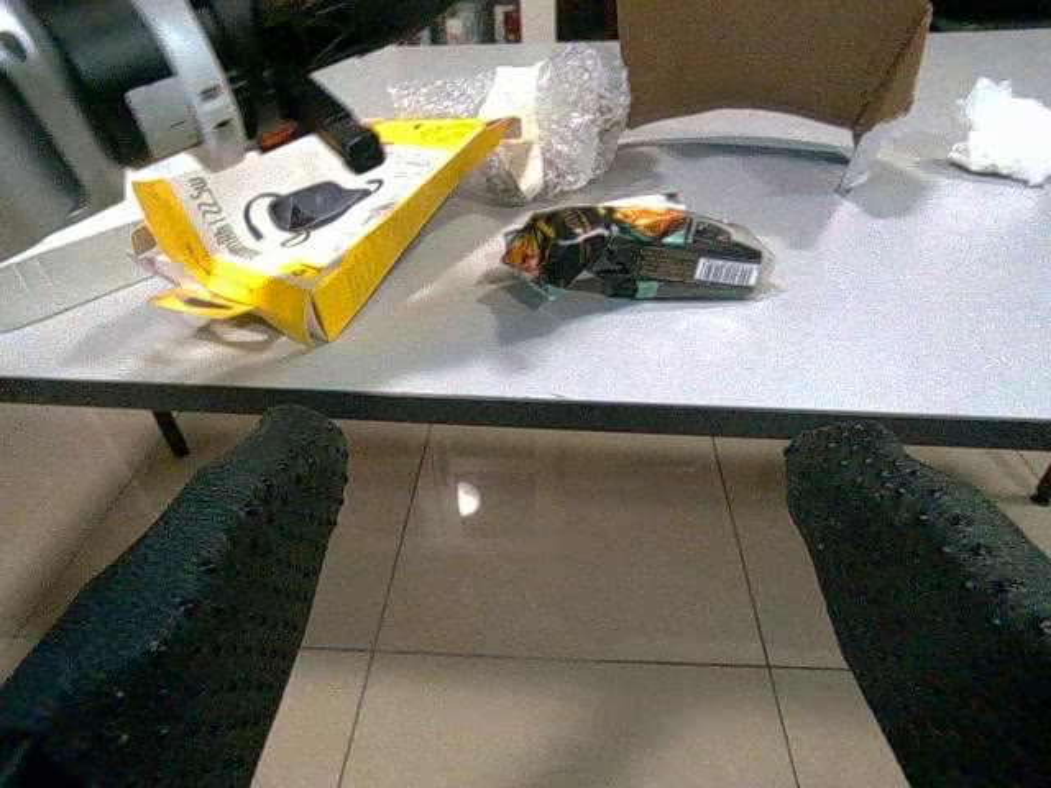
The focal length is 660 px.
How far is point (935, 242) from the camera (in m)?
0.337
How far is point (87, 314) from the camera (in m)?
0.319
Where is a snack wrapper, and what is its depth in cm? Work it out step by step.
Location: (642, 251)
Endpoints: (504, 247), (762, 247)
Apparent span = 762 - 504 = 258 px
True span ≈ 11.5 cm
Depth = focal length * true span / apparent span = 660 * 11.5 / 258 = 29.4 cm
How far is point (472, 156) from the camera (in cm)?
35.8
